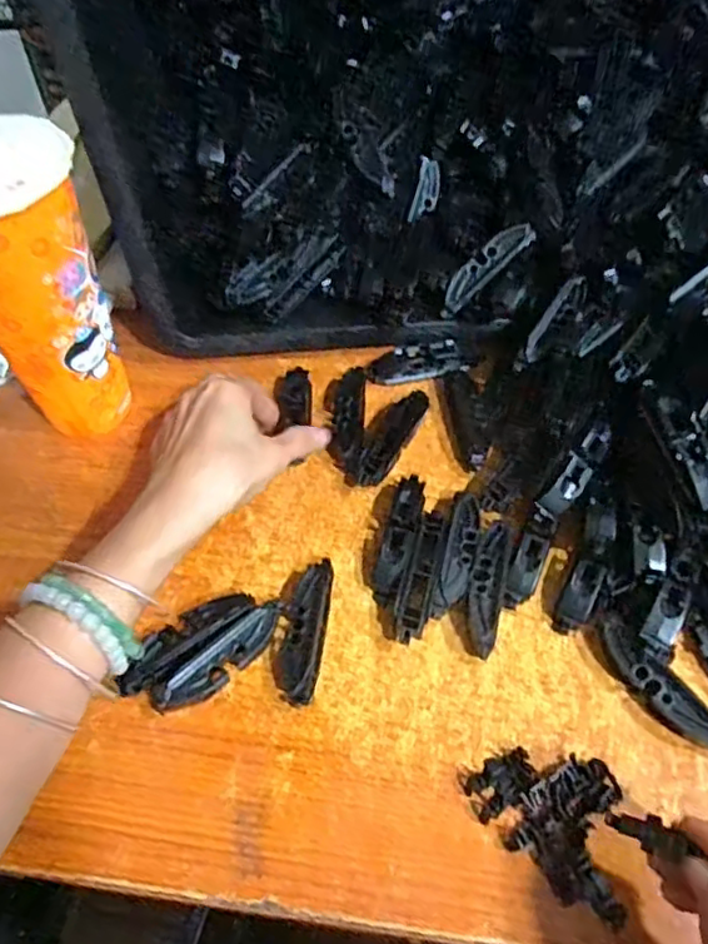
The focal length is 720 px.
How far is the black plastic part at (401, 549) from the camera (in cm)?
41.5
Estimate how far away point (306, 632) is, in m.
0.378
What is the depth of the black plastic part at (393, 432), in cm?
45.6
